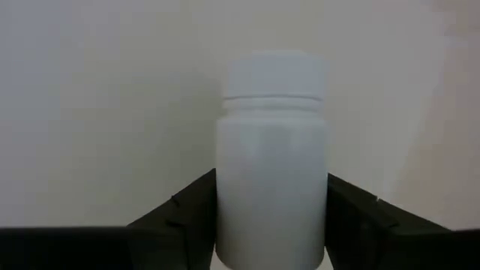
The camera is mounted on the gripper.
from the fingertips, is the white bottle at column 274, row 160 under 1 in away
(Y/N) N.
